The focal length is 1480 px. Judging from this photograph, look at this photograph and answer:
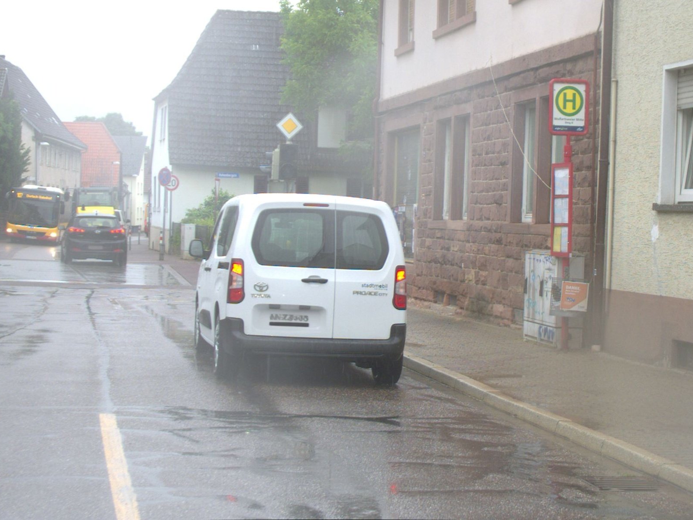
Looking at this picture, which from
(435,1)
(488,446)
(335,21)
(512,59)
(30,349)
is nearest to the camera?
(488,446)

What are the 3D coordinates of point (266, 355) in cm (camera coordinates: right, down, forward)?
(-72, 86, 1340)

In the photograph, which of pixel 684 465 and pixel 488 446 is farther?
pixel 488 446

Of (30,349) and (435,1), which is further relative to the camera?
(435,1)

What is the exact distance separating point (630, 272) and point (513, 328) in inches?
165

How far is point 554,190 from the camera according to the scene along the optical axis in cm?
1923

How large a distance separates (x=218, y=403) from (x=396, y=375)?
1.76 meters

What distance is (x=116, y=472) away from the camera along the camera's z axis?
8.85 meters

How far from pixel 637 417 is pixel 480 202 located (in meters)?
11.6

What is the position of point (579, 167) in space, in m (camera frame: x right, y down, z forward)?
(2.62, -1.04, 16.77)

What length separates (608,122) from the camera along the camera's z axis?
17.1 meters

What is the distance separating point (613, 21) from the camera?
1708 centimetres

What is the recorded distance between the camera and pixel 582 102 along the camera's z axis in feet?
55.2

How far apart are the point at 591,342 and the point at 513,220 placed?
13.1ft

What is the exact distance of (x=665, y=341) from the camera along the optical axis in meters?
15.3

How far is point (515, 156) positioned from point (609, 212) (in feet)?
12.5

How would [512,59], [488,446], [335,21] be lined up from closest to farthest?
[488,446] < [512,59] < [335,21]

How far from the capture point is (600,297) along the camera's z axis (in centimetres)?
1678

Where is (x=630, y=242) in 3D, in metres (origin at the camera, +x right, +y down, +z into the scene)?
(3.13, -0.19, 16.40)

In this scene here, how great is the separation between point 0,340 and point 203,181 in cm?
3747

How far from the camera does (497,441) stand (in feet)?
35.1

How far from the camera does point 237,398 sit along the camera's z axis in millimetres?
13247

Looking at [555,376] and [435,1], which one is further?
[435,1]
